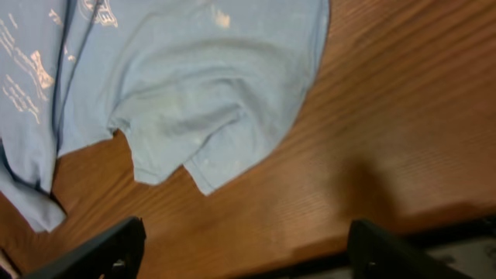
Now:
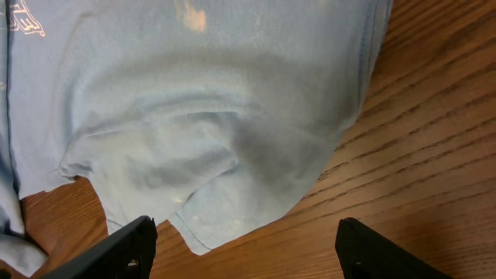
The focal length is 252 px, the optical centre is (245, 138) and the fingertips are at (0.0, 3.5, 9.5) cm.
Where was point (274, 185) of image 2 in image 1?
[265, 130]
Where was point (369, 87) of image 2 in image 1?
[320, 62]
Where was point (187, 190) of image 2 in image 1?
[205, 132]
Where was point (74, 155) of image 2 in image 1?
[122, 111]
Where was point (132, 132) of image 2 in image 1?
[169, 94]
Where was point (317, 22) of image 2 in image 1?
[292, 25]
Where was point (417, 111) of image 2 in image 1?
[347, 78]
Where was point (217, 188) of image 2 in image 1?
[225, 135]
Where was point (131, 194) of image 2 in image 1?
[160, 142]
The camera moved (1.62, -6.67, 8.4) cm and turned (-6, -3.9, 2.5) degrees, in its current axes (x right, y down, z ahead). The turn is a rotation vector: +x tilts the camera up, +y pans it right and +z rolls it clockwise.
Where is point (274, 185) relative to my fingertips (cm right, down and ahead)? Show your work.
Match in image 1: (265, 130)
Lens distortion: small
Corrected for the turn = (265, 130) rotated by (6, 3.9, -2.5) degrees = (282, 102)
Shift in y = 102 - 185 = -83 px
Pixels from centre = 102 - 138 = -36 px
Depth = (focal length * move down - pixels from centre * move ahead) / shift = (252 * (-6.67) - (-36) * 8.4) / (-83) = (-1680.84 - (-302.4)) / (-83) = -1378.44 / (-83) = 16.6 cm
Right of the camera = (x - centre x) * depth / focal length = (274 - 245) * 16.6 / 252 = 1.9 cm
Down from the camera = (y - centre y) * depth / focal length = (185 - 138) * 16.6 / 252 = 3.1 cm
From the fingertips = (right, down, depth) - fingertips = (1.9, 3.1, 16.6) - (0.0, 3.5, 9.5) = (1.9, -0.4, 7.1) cm
Would the fingertips close on that exact spot? no
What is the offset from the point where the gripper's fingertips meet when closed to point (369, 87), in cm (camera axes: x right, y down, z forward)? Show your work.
Match in image 1: (320, 62)
Lens distortion: small
Corrected for the turn = (320, 62) rotated by (6, 3.9, -2.5) degrees = (338, 26)
Shift in y = 26 - 87 = -61 px
Pixels from centre = 26 - 138 = -112 px
Depth = (focal length * move down - pixels from centre * move ahead) / shift = (252 * (-6.67) - (-112) * 8.4) / (-61) = (-1680.84 - (-940.8)) / (-61) = -740.04 / (-61) = 12.1 cm
Right of the camera = (x - centre x) * depth / focal length = (369 - 245) * 12.1 / 252 = 6.0 cm
Down from the camera = (y - centre y) * depth / focal length = (87 - 138) * 12.1 / 252 = -2.4 cm
From the fingertips = (right, down, depth) - fingertips = (6.0, -2.4, 12.1) - (0.0, 3.5, 9.5) = (6.0, -5.9, 2.6) cm
Would the fingertips close on that exact spot? no
